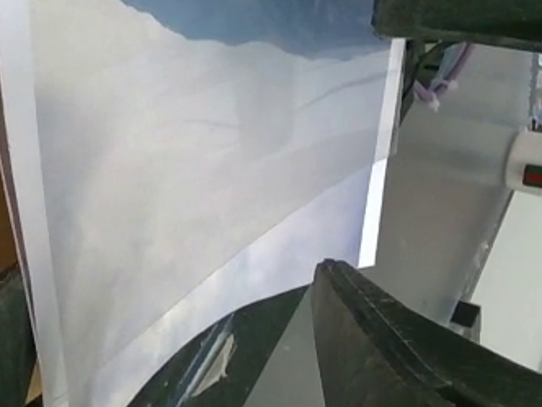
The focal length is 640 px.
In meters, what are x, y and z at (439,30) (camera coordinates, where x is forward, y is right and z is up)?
(0.214, 0.055, 0.057)

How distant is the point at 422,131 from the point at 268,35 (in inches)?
10.01

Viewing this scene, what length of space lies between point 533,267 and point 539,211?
207 mm

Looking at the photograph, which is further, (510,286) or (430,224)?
(510,286)

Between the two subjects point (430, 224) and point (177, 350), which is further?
point (430, 224)

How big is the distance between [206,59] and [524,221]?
7.511 ft

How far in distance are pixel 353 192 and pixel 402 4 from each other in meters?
0.197

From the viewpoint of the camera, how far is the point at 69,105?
0.183 m

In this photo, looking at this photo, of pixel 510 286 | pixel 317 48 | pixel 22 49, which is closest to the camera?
pixel 22 49

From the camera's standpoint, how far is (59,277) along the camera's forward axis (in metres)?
0.194

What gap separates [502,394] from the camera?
0.246 ft

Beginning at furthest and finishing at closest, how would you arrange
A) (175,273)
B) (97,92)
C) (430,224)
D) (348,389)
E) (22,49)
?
1. (430,224)
2. (175,273)
3. (97,92)
4. (22,49)
5. (348,389)

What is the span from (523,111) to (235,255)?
0.661m

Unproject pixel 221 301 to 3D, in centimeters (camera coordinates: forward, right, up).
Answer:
(29.1, -2.3, -4.4)

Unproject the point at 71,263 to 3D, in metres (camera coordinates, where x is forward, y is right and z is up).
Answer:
(0.197, -0.063, -0.019)

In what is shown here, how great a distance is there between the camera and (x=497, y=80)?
67.2cm

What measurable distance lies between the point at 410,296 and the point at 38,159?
46.5 centimetres

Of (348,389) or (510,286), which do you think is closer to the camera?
(348,389)

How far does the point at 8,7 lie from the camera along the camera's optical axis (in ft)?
0.506

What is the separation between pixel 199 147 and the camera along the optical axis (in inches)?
9.68

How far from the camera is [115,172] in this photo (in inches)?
8.15

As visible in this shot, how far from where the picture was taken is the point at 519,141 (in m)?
0.831

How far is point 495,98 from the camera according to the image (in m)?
0.684
